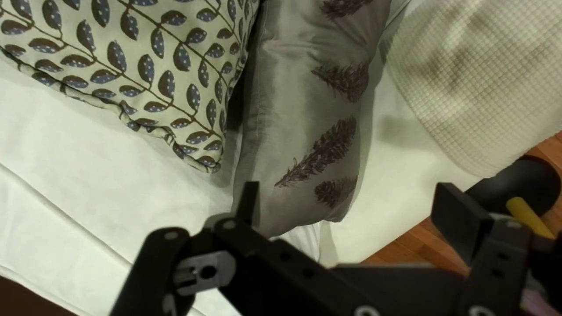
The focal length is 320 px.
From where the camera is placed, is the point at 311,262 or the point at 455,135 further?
the point at 455,135

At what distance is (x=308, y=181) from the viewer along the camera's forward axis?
33.0 cm

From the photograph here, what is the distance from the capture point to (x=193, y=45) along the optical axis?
0.254m

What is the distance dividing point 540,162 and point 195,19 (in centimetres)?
130.3

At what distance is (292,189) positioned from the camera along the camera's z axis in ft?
1.057

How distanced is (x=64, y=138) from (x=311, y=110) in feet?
0.801

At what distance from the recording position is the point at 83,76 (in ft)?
0.790

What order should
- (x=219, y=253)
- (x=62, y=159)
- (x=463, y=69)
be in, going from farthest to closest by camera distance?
1. (x=463, y=69)
2. (x=62, y=159)
3. (x=219, y=253)

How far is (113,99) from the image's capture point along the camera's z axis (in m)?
0.261

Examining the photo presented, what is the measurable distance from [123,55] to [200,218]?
188mm

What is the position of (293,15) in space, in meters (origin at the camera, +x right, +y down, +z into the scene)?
(0.010, -0.142, 0.316)

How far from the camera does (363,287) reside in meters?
0.084

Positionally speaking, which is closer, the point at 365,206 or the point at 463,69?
the point at 463,69

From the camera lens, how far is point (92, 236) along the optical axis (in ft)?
1.053

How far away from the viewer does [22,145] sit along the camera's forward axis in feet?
1.005

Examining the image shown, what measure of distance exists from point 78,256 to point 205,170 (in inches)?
6.60

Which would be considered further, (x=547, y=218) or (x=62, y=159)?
(x=547, y=218)

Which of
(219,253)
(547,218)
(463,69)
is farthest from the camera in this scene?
(547,218)

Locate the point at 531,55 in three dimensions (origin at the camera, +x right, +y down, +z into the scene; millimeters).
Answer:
(291, -122, 378)

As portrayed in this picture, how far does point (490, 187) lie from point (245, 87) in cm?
115.1

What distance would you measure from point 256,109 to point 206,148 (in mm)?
72

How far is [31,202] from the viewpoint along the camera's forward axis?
1.022 ft

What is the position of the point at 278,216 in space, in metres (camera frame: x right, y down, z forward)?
(-0.005, 0.058, 0.323)
